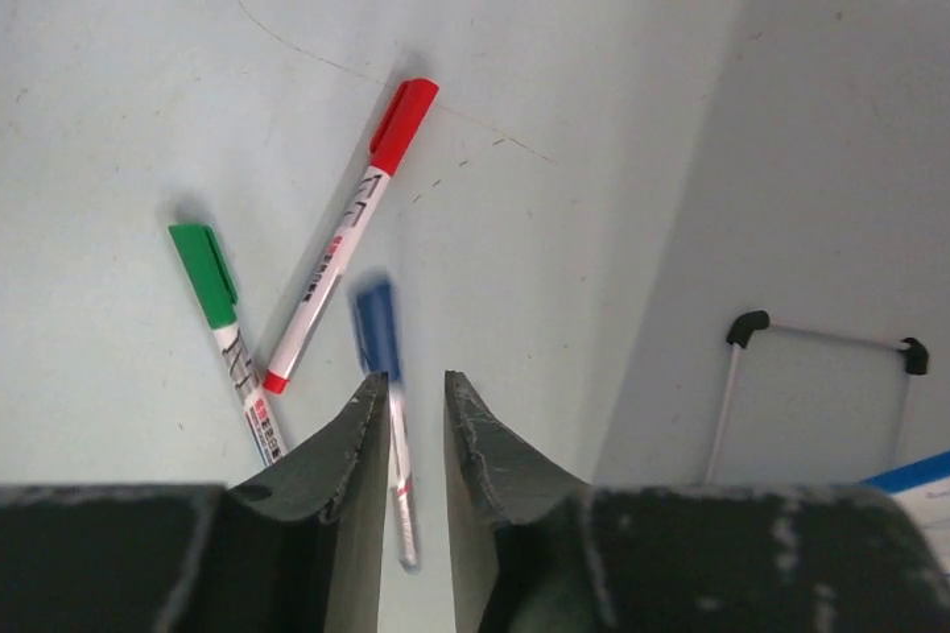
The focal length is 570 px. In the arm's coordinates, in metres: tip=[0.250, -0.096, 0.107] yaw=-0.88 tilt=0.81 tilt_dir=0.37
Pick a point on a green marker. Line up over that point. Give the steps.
Green marker: at (209, 277)
Going straight down, the gripper lands at: (345, 335)
Error right in the picture: about -0.054 m
Error up in the picture: about 0.026 m
Picture right, in the arm's axes = (cos(yaw), sin(yaw)) = (cos(-0.88), sin(-0.88)) = (0.637, -0.771)
Picture up, in the arm's axes = (-sin(yaw), cos(yaw)) = (0.771, 0.637)
Move = error right * picture right + error up * picture up = -0.054 * (0.637, -0.771) + 0.026 * (0.771, 0.637) = (-0.014, 0.058) m
Target = tip + move = (0.250, -0.096) + (-0.014, 0.058) = (0.236, -0.038) m
Length of the move = sqrt((-0.014)^2 + 0.058^2) = 0.060 m
Lined up already (within 0.02 m)? 0.060 >= 0.02, so no
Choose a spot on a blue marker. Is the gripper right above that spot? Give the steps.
Blue marker: at (378, 323)
Going straight down, the gripper lands at: (345, 335)
Error right in the picture: about 0.015 m
Error up in the picture: about 0.004 m
Picture right, in the arm's axes = (cos(yaw), sin(yaw)) = (cos(-0.88), sin(-0.88)) = (0.637, -0.771)
Picture up, in the arm's axes = (-sin(yaw), cos(yaw)) = (0.771, 0.637)
Move = error right * picture right + error up * picture up = 0.015 * (0.637, -0.771) + 0.004 * (0.771, 0.637) = (0.013, -0.009) m
Target = tip + move = (0.250, -0.096) + (0.013, -0.009) = (0.263, -0.105) m
Length of the move = sqrt(0.013^2 + (-0.009)^2) = 0.016 m
Lined up (within 0.02 m)? 0.016 < 0.02, so yes
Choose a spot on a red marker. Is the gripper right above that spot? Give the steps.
Red marker: at (348, 238)
Going straight down, the gripper lands at: (345, 335)
Error right in the picture: about 0.000 m
Error up in the picture: about 0.041 m
Picture right, in the arm's axes = (cos(yaw), sin(yaw)) = (cos(-0.88), sin(-0.88)) = (0.637, -0.771)
Picture up, in the arm's axes = (-sin(yaw), cos(yaw)) = (0.771, 0.637)
Move = error right * picture right + error up * picture up = 0.000 * (0.637, -0.771) + 0.041 * (0.771, 0.637) = (0.032, 0.026) m
Target = tip + move = (0.250, -0.096) + (0.032, 0.026) = (0.282, -0.070) m
Length of the move = sqrt(0.032^2 + 0.026^2) = 0.041 m
Lined up (within 0.02 m)? 0.041 >= 0.02, so no
